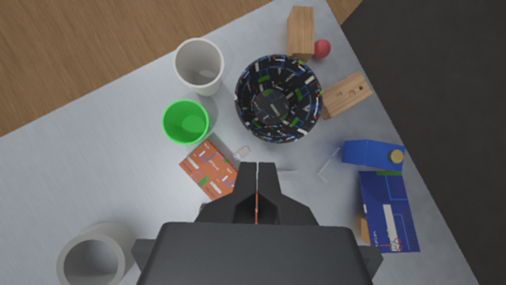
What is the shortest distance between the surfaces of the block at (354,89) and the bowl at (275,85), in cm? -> approx. 2.4 cm
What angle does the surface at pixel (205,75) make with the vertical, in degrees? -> approx. 90°
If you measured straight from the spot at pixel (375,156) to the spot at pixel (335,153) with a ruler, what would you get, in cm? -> approx. 7.5 cm
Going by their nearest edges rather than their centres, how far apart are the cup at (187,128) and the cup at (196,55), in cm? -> approx. 1.6 cm
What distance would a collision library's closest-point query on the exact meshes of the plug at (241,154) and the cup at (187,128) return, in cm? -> approx. 5.8 cm
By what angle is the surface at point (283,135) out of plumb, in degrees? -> approx. 23°
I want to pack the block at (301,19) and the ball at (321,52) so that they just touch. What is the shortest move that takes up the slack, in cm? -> approx. 0.7 cm
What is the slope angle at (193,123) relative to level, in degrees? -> approx. 0°
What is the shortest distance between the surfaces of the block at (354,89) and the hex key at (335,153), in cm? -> approx. 5.7 cm
